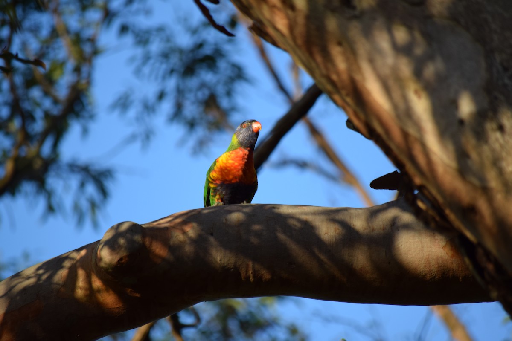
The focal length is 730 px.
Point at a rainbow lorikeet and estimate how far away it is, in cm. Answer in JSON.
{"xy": [234, 169], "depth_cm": 121.8}
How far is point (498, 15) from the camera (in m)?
0.615
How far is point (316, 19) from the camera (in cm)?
62.8
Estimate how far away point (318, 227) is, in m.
0.770
